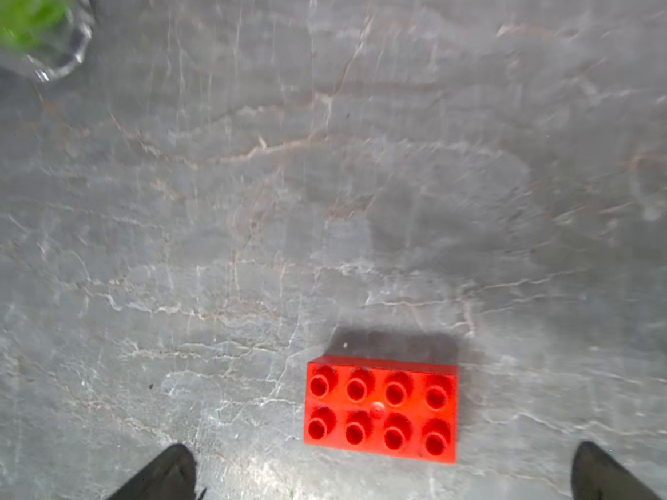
From the end effector fingertips to the red lego brick seen at (377, 407) it is 66 millimeters.
